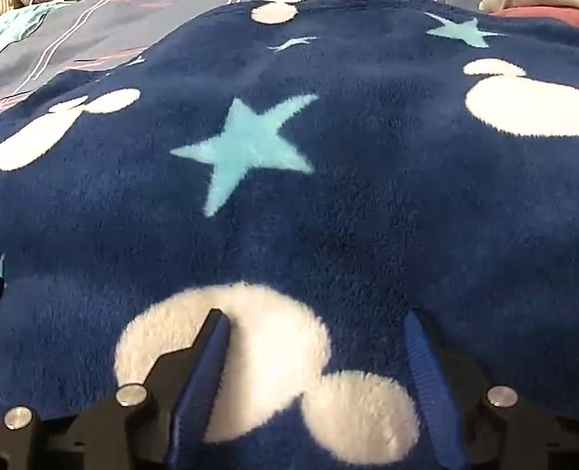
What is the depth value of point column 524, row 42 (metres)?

0.199 metres.

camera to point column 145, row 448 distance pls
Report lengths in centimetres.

6.8 centimetres.

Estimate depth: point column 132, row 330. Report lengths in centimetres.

11.8 centimetres.

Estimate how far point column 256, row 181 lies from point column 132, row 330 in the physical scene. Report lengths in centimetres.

6.7 centimetres.

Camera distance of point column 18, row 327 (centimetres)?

12.2 centimetres.

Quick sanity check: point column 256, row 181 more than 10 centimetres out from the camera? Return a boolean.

True

